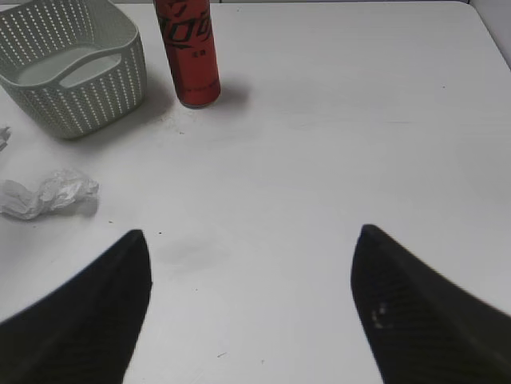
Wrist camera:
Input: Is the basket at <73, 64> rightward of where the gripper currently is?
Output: nope
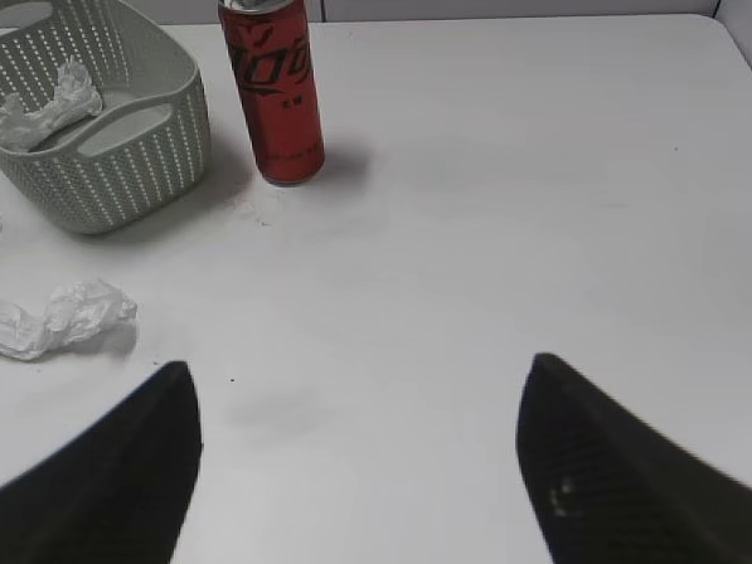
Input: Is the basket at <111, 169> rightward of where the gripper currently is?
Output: nope
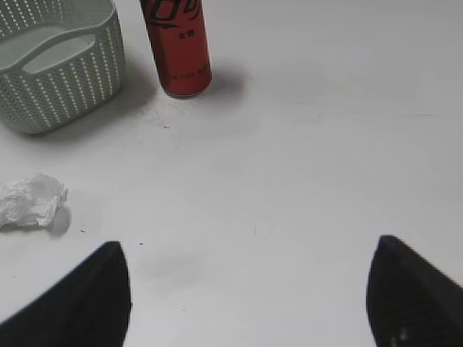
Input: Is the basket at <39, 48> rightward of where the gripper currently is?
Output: nope
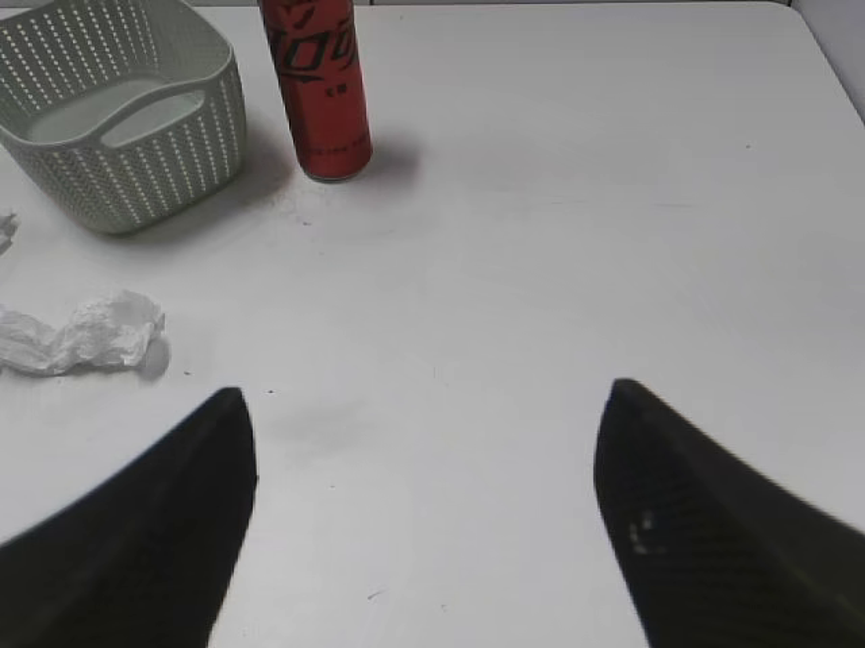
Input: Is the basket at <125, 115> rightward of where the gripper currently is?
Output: nope
